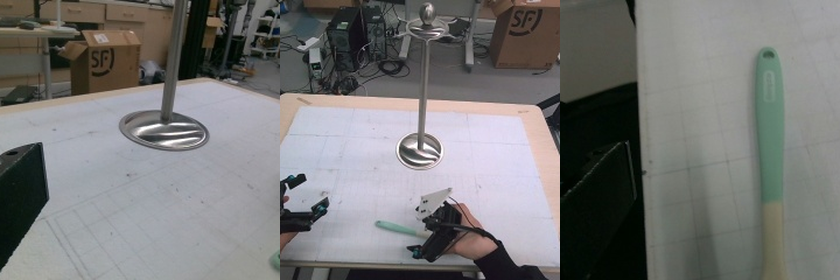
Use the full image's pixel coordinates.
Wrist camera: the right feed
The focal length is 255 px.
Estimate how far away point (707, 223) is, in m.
0.14
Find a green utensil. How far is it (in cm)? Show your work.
Position in the image: (769, 123)
Edges: (759, 163), (782, 163)
Apparent size = 782 − 759 = 23 px
Actual size ≈ 1.3 cm
Depth = focal length × actual size ÷ apparent size = 255 × 1.3 ÷ 23 = 14.4 cm
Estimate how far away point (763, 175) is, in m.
0.14
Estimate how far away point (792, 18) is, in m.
0.20
